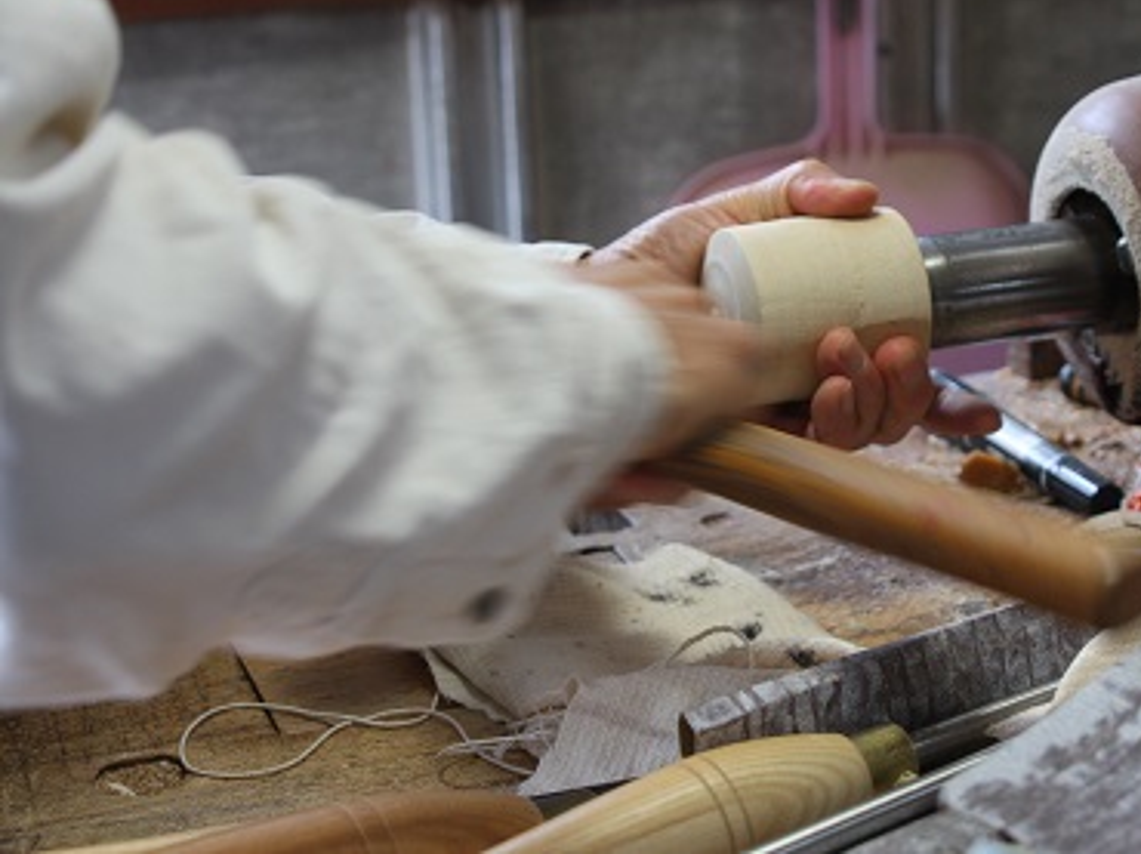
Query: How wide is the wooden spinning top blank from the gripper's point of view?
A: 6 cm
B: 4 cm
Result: A: 6 cm
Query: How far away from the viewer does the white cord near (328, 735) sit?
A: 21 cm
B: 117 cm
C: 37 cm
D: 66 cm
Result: B: 117 cm
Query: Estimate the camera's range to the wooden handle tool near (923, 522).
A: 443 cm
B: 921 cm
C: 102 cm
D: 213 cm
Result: C: 102 cm
